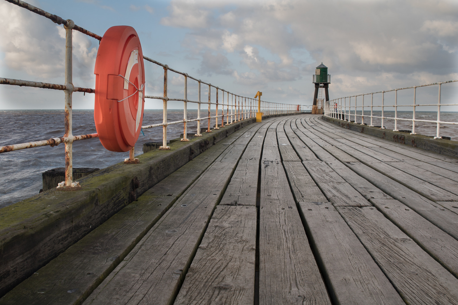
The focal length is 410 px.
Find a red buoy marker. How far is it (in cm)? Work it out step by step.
Pixel: (119, 89)
Opposite edges: (117, 151), (120, 25)
Span in the image = √((120 − 117)² + (151 − 25)²) = 126 px
Real span ≈ 81.5 cm
Distance from the camera = focal length × real span ÷ span in the image = 410 × 81.5 ÷ 126 = 265.2 cm
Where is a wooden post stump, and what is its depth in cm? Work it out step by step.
Pixel: (60, 176)
Opposite edges: (43, 181), (99, 168)
Span in the image = √((99 − 43)² + (181 − 168)²) = 57 px
Real span ≈ 44.4 cm
Distance from the camera = focal length × real span ÷ span in the image = 410 × 44.4 ÷ 57 = 319.4 cm
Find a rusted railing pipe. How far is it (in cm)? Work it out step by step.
Pixel: (68, 103)
Opposite edges: (68, 185), (69, 19)
Span in the image = √((69 − 68)² + (185 − 19)²) = 166 px
Real span ≈ 97.8 cm
Distance from the camera = focal length × real span ÷ span in the image = 410 × 97.8 ÷ 166 = 241.6 cm
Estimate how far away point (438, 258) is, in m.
2.122
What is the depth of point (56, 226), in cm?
207.8
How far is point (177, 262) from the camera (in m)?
2.062
